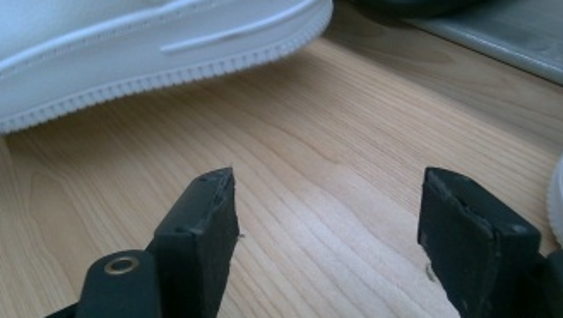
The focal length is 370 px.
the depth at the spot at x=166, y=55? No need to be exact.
Approx. 18 centimeters.
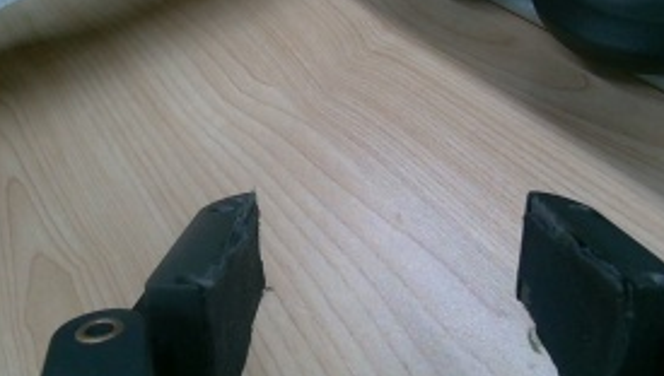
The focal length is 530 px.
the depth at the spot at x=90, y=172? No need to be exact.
Approx. 25 centimeters.
